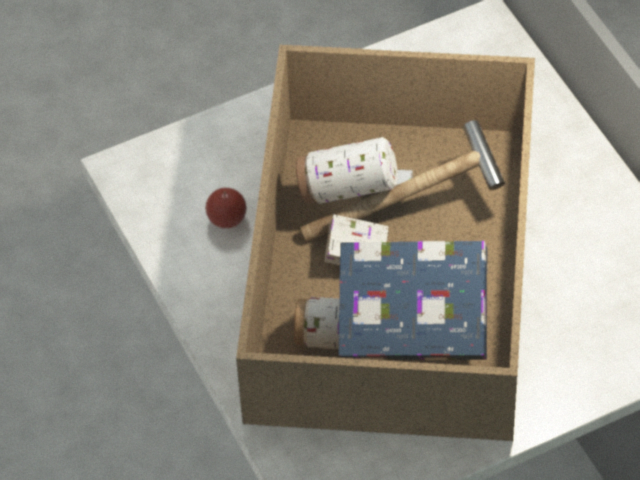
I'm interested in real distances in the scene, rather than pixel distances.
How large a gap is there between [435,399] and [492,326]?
0.769 feet

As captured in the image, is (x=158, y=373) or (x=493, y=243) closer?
(x=493, y=243)

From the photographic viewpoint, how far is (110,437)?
4747 mm

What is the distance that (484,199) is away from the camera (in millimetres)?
3906

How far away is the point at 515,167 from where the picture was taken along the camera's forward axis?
3943 mm

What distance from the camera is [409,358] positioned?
143.50 inches

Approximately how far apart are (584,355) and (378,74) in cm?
56.2

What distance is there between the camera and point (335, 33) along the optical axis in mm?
5364

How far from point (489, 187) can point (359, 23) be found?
5.342 feet

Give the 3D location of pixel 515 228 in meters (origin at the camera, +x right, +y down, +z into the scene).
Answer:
(0.305, -0.018, 3.869)

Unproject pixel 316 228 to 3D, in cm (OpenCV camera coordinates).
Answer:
(-0.5, -1.8, 384.4)

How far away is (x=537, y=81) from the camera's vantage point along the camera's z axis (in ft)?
13.307

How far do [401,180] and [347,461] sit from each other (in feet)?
1.595

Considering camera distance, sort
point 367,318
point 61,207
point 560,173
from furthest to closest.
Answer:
point 61,207 → point 560,173 → point 367,318

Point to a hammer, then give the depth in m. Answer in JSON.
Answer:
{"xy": [422, 182], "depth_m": 3.828}

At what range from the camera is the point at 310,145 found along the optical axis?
156.83 inches

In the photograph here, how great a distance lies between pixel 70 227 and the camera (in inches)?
199.23

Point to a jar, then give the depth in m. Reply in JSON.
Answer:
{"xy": [347, 171], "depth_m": 3.783}

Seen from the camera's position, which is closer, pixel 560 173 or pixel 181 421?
pixel 560 173
